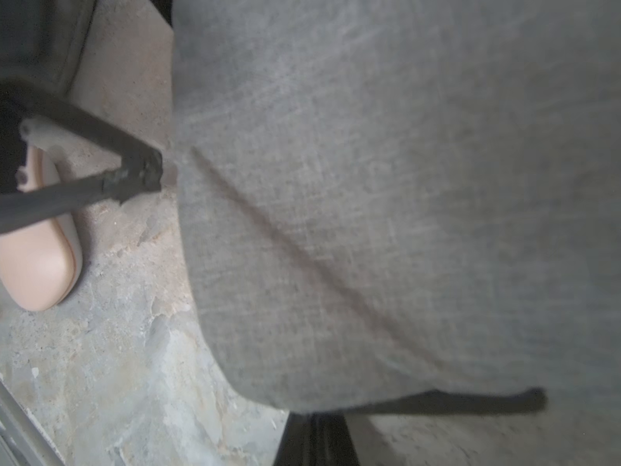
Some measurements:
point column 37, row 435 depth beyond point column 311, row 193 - 3 inches.
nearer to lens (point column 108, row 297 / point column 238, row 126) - Point column 238, row 126.
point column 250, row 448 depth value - 4 inches.
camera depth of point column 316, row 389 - 3 inches.
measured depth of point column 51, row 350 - 7 inches.
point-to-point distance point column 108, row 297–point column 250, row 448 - 5 inches.
